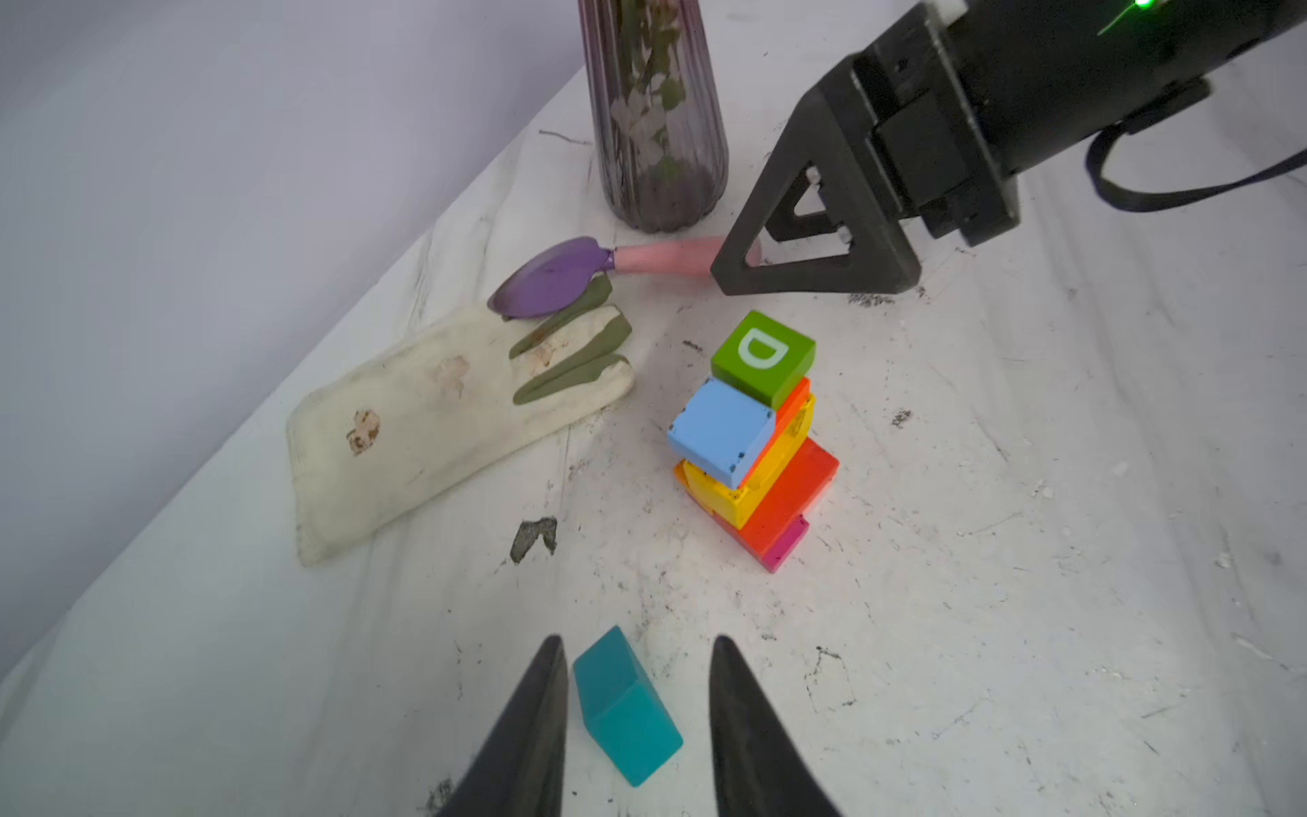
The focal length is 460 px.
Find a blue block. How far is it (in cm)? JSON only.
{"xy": [628, 724], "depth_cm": 20.3}
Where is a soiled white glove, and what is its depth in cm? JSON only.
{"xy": [438, 406], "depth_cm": 32.1}
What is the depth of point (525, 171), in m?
0.448
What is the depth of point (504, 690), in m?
0.239
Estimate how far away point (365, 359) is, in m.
0.373
